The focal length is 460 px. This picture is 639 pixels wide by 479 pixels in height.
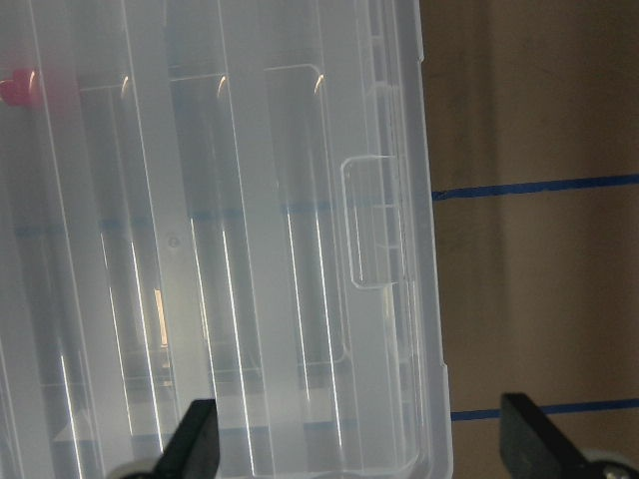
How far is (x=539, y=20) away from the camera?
45.0 cm

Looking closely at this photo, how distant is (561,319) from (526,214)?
118 mm

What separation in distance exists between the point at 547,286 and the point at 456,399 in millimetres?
152

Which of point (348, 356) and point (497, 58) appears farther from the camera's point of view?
point (497, 58)

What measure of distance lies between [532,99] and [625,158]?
0.366ft

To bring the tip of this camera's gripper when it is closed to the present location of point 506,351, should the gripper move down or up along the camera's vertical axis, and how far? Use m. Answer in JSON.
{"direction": "down", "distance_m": 0.059}

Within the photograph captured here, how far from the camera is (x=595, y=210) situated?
1.538 ft

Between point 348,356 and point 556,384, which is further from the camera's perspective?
point 556,384

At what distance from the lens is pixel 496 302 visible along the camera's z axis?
19.06 inches

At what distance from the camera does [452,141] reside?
465 millimetres

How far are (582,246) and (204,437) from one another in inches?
18.07

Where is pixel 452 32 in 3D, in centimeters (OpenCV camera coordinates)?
(12.9, -20.4, 45.3)

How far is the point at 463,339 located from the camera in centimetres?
49.1

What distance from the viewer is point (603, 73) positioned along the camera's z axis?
0.454m

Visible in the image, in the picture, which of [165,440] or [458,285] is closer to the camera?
[165,440]

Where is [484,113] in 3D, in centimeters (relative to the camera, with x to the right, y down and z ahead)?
(16.3, -12.7, 46.1)

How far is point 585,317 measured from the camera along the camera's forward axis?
1.580ft

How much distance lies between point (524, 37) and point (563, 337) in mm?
307

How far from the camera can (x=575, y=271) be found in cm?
47.6

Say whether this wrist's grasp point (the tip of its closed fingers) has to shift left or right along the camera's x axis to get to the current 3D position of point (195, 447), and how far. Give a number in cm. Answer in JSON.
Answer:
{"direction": "left", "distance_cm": 4.5}

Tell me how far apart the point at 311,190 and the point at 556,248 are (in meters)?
0.266

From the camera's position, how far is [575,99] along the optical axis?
0.457m

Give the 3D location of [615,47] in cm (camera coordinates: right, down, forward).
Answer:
(28.9, -19.0, 45.1)

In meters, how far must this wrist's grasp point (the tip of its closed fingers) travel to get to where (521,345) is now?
0.385

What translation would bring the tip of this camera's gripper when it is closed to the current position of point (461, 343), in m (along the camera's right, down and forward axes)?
(0.137, 0.051, 0.331)
